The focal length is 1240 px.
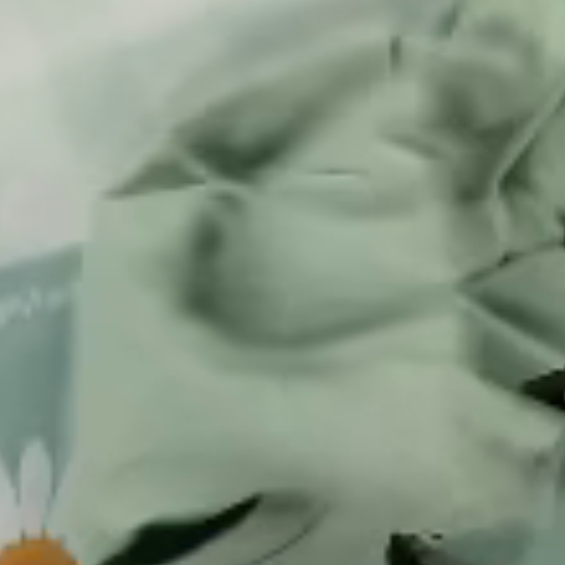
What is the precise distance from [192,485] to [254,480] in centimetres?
2.6

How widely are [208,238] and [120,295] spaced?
0.147 ft

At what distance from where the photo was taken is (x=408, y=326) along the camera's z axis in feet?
1.766

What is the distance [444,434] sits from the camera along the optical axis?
531mm

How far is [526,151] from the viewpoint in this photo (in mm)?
564

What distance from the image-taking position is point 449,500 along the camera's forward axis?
0.526m

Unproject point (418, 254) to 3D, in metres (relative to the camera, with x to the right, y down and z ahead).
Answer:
(0.058, -0.012, 0.545)

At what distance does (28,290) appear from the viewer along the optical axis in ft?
1.653

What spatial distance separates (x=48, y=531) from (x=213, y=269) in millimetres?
129

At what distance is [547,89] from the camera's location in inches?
22.48

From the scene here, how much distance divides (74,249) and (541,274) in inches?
8.07

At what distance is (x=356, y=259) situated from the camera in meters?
0.538

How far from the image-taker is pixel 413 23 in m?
0.562

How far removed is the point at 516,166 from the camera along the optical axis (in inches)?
22.15

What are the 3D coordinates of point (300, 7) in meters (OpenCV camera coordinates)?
(0.007, -0.119, 0.552)

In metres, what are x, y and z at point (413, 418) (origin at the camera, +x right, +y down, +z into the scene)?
(0.055, 0.058, 0.529)

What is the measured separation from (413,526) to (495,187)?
15.4 centimetres

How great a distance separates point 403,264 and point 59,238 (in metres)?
0.148
